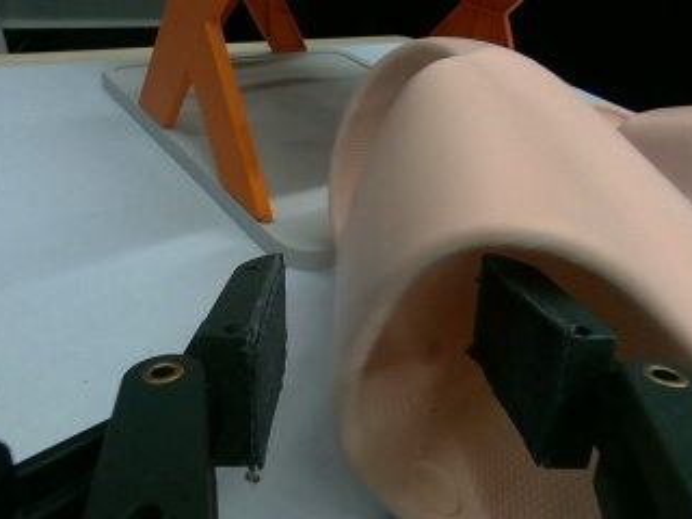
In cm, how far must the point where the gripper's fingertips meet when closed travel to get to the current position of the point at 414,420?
3.4

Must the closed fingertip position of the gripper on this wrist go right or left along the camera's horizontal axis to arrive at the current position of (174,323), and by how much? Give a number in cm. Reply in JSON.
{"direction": "left", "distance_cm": 7.6}

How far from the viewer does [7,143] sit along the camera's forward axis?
26.1 cm

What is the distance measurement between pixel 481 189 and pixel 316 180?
0.187 m

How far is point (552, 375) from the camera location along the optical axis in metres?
0.074

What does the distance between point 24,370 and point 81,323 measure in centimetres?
2.5

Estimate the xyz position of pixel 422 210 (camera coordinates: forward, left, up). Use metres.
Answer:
(0.092, -0.015, 0.009)

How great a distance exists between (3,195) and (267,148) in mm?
139

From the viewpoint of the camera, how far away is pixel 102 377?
0.522ft

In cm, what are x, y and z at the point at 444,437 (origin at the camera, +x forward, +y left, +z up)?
(12.1, -2.5, -4.6)

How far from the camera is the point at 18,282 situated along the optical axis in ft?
0.607

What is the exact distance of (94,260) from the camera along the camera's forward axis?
201 millimetres

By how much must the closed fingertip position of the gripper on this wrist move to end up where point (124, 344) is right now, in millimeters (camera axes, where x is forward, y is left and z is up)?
(57, 90, -24)

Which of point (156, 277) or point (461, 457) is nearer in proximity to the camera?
point (461, 457)

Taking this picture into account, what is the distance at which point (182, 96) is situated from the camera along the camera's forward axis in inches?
9.95

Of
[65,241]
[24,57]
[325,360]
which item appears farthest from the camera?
[24,57]

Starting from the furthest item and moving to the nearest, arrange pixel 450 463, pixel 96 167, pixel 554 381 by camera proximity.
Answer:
pixel 96 167
pixel 450 463
pixel 554 381

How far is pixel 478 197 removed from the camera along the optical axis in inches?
3.41

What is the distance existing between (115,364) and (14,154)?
164mm

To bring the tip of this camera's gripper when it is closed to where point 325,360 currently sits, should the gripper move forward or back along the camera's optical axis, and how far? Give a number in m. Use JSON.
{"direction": "forward", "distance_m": 0.069}

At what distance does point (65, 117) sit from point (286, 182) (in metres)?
0.156

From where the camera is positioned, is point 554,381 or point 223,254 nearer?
point 554,381

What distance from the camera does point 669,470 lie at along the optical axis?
2.09 inches

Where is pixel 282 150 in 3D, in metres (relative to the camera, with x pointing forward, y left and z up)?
(0.290, 0.039, 0.067)

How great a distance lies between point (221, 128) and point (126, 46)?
7.490ft

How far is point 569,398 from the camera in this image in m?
0.073
